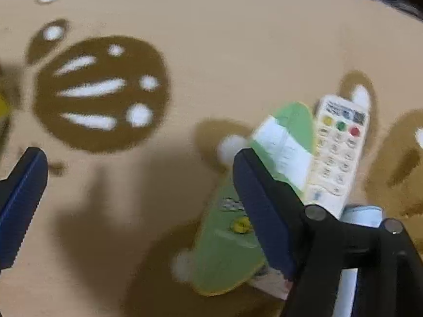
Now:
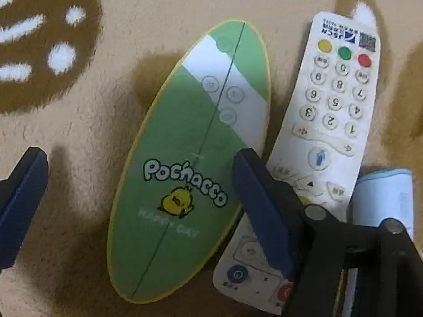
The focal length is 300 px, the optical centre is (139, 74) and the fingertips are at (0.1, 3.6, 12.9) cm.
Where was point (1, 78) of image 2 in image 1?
[87, 124]
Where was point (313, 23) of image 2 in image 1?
[321, 104]
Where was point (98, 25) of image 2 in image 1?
[168, 93]
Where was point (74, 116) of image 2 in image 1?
[151, 160]
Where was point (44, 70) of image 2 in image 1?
[125, 123]
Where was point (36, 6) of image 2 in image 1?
[115, 69]
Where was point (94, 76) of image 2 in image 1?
[166, 131]
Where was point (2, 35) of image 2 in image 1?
[86, 90]
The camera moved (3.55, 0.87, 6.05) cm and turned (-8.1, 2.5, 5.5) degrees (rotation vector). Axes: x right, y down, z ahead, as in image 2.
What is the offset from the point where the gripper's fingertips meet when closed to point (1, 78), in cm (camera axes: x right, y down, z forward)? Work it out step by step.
In image 1: (87, 124)
Lens distortion: too large to triangulate
Estimated depth ~ 16.2 cm
Right of the camera ~ -8.1 cm
Down from the camera ~ 0.2 cm
Offset = (right, down, depth) - fingertips = (-8.1, 0.2, 16.2) - (0.1, 3.6, 12.9) = (-8.2, -3.4, 3.3) cm
Is that point where the fingertips would close? no
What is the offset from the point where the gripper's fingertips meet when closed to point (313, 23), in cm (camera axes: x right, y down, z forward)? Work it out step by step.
In image 1: (321, 104)
Lens distortion: too large to triangulate
Estimated depth ~ 13.5 cm
Right of the camera ~ 9.1 cm
Down from the camera ~ -2.6 cm
Offset = (right, down, depth) - fingertips = (9.1, -2.6, 13.5) - (0.1, 3.6, 12.9) = (9.0, -6.2, 0.6) cm
Is that point where the fingertips would close? no
